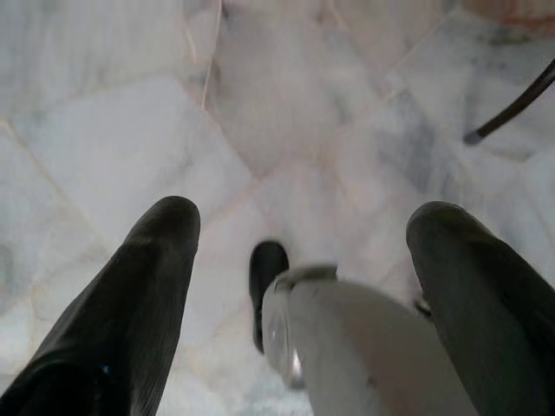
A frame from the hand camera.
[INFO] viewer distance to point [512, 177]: 67.5 centimetres
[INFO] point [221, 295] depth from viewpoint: 61.9 centimetres
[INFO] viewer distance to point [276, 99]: 64.7 centimetres
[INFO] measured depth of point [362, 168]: 65.2 centimetres
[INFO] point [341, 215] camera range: 64.4 centimetres
